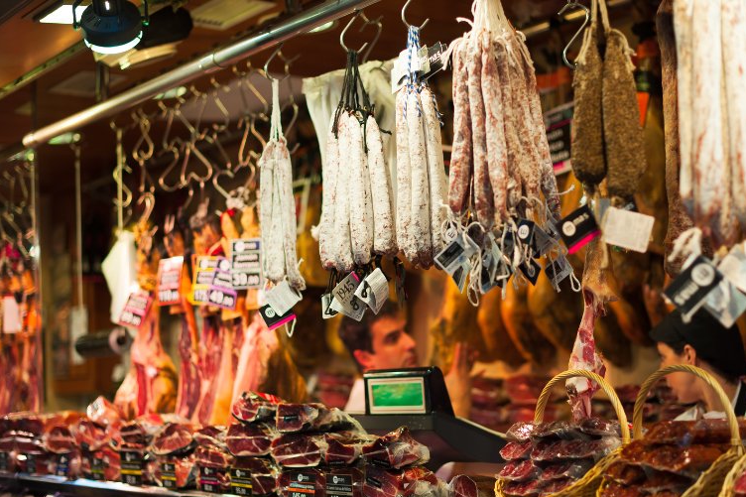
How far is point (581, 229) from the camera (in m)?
2.85
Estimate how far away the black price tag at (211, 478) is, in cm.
438.3
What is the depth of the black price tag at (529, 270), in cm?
307.1
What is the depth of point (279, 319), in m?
4.04
